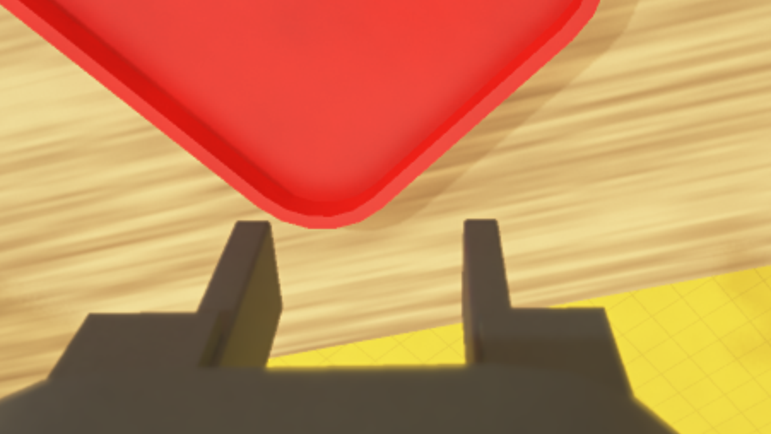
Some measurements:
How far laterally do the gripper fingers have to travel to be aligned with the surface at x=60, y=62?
11.3 centimeters left
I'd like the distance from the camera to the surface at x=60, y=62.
23.0 centimeters
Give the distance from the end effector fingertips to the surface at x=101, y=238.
19.3 centimeters
